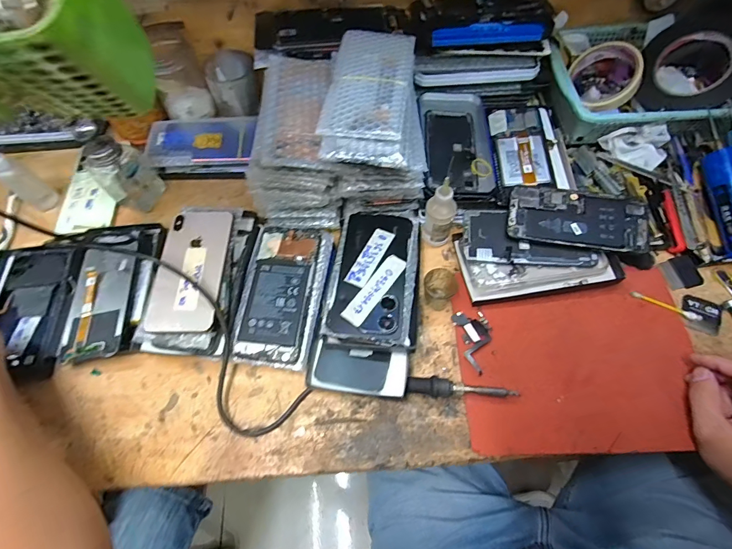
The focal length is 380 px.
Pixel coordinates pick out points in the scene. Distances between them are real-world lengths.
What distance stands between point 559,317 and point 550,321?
0.011 meters

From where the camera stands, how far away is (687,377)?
15.04 inches

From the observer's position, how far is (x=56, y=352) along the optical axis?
1.397 feet

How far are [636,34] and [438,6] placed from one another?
30.9 centimetres

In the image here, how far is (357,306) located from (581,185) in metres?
0.358

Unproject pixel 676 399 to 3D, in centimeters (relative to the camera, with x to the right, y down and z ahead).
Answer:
(31.5, 12.7, 38.2)

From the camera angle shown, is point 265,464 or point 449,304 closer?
point 265,464

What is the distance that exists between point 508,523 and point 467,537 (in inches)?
2.40

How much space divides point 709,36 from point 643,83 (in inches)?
3.07

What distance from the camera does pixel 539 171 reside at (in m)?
0.489

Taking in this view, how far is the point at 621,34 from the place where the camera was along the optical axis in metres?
0.553

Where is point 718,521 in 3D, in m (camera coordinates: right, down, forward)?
(0.382, 0.268, 0.409)

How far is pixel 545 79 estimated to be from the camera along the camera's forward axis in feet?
1.802

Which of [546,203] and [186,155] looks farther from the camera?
[186,155]

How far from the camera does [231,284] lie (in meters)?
0.445

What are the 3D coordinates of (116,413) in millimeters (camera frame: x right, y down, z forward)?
(-270, 150, 407)

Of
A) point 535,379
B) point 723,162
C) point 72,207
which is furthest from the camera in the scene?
point 72,207

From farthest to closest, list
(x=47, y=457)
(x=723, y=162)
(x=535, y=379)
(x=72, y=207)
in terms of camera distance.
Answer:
(x=72, y=207)
(x=723, y=162)
(x=535, y=379)
(x=47, y=457)

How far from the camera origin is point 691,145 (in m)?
0.491

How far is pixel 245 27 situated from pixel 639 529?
802 mm

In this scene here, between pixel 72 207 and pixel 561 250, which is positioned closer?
pixel 561 250

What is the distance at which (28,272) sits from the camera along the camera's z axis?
473mm

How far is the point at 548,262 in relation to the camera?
0.446 meters
